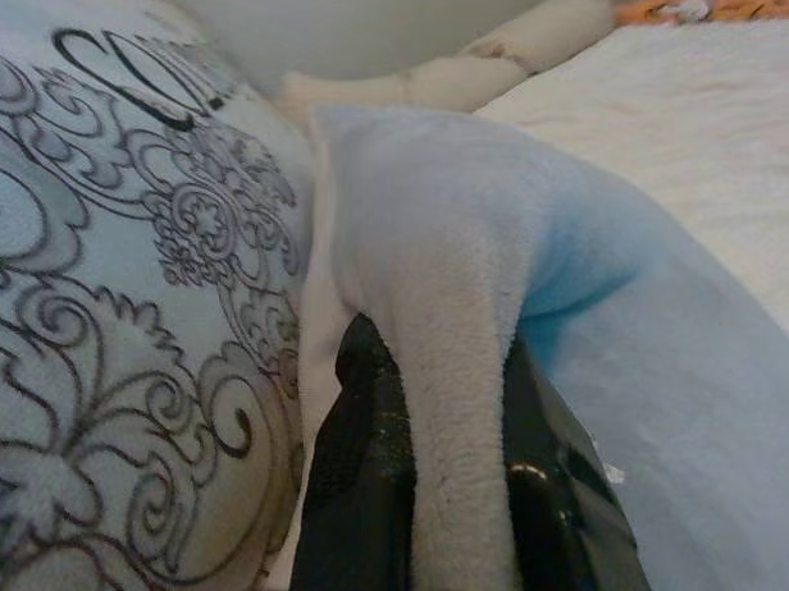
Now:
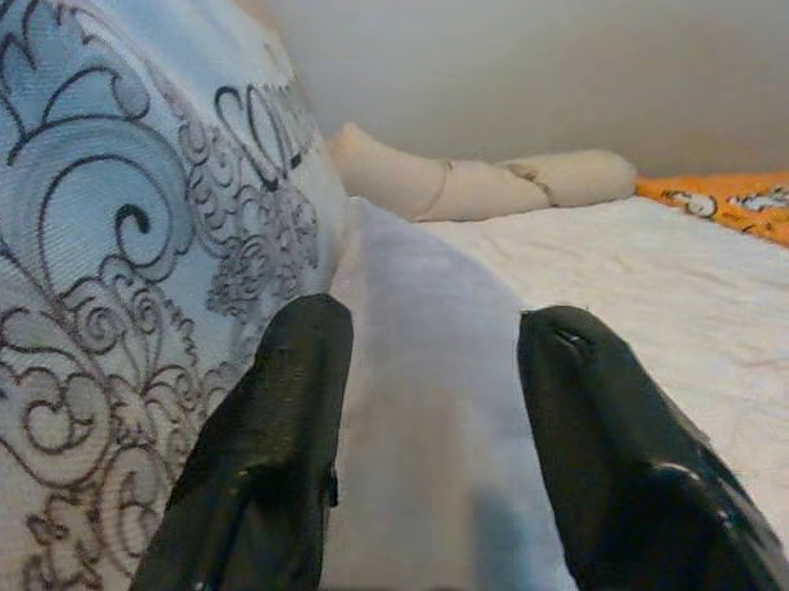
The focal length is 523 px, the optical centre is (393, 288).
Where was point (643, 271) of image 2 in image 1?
[650, 106]
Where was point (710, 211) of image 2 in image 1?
[705, 12]
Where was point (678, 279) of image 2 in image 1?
[690, 100]
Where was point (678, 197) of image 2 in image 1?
[664, 11]
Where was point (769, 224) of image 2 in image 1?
out of view
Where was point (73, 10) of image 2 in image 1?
out of view
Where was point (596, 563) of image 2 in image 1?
on the gripper
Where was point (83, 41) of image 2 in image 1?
out of view
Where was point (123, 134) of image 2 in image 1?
out of view
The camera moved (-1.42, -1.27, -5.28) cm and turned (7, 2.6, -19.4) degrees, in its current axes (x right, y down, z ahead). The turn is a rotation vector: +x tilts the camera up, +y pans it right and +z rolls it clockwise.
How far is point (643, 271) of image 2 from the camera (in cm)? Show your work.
In image 1: (650, 106)
Lens distortion: small
Corrected for the turn = (650, 106) rotated by (-7, -2.6, 19.4) degrees = (649, 263)
Shift in y = 263 - 271 = -8 px, too small to triangulate
Depth ≈ 84.0 cm
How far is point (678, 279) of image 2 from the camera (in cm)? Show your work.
In image 1: (690, 100)
Lens distortion: small
Corrected for the turn = (690, 100) rotated by (-7, -2.6, 19.4) degrees = (686, 271)
Shift in x = 686 - 678 = 8 px, too small to triangulate
Depth ≈ 81.3 cm
